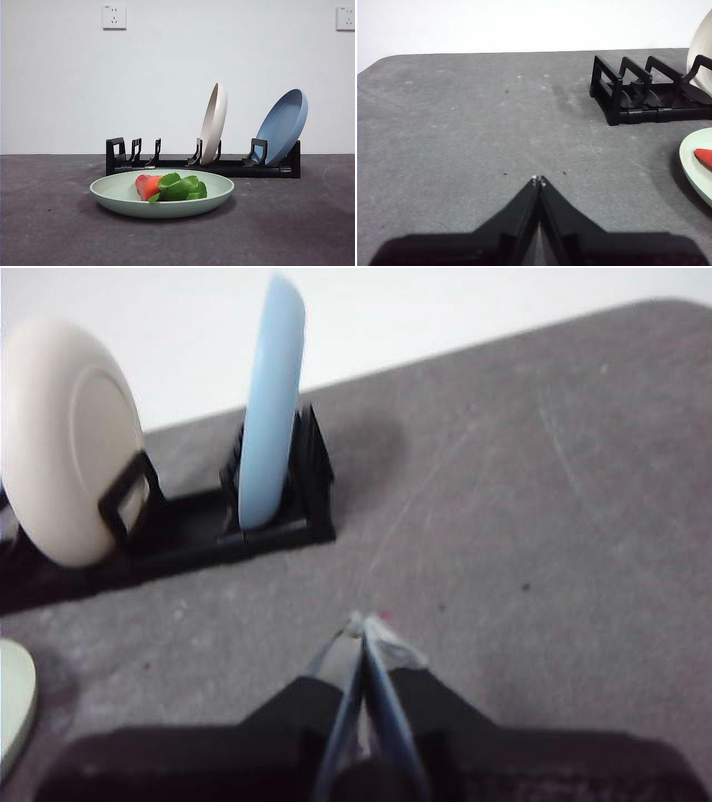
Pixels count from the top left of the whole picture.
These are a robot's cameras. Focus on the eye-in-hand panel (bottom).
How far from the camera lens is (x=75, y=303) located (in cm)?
68.5

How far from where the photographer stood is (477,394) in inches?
22.80

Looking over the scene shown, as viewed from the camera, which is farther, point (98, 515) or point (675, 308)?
point (675, 308)

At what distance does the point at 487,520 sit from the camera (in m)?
0.373

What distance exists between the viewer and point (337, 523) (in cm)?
42.1

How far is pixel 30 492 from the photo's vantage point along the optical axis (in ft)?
1.063

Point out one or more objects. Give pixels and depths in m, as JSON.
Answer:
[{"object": "blue plate", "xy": [269, 402], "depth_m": 0.311}, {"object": "beige plate", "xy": [67, 435], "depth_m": 0.341}]

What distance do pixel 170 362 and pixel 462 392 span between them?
424 millimetres

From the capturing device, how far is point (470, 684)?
0.855 ft

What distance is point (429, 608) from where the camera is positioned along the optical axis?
1.029 feet

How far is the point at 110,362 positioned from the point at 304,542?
21.4 cm

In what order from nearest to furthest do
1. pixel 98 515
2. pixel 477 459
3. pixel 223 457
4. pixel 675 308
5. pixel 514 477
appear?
pixel 98 515 < pixel 514 477 < pixel 477 459 < pixel 223 457 < pixel 675 308

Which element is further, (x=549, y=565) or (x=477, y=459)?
(x=477, y=459)

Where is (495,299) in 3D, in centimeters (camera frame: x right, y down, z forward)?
(18.3, -32.8, 70.6)

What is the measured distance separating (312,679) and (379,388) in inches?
24.45

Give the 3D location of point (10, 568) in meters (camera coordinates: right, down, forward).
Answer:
(-0.316, 0.032, 0.449)

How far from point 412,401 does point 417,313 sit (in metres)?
0.181

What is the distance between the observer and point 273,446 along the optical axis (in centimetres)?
33.0
